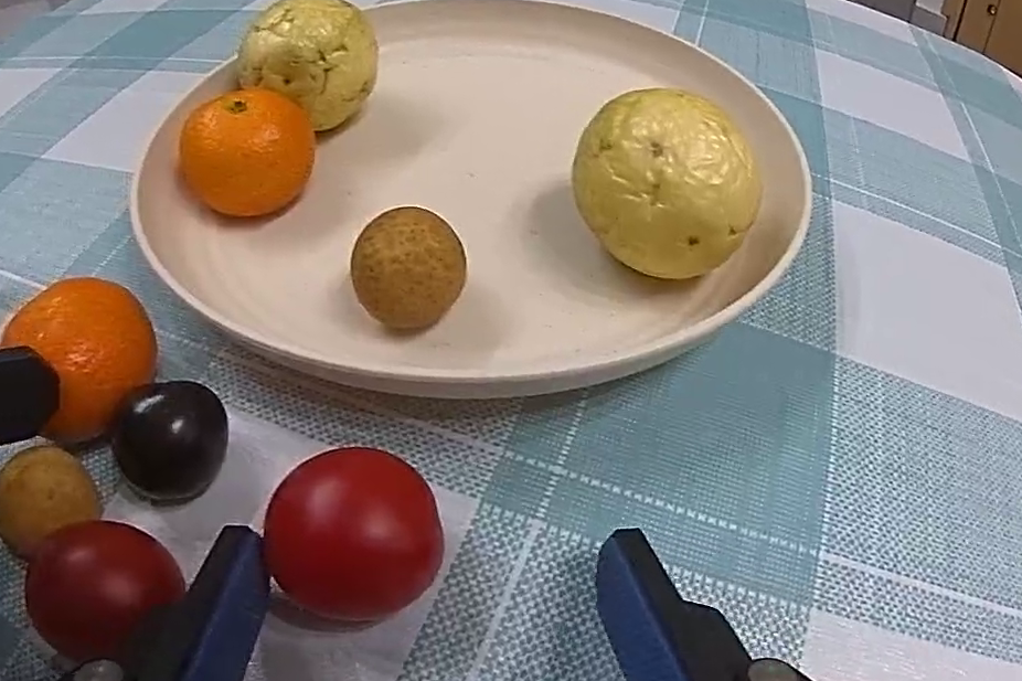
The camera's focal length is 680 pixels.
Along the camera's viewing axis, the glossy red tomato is 0.111 m out.
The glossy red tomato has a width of 0.032 m.
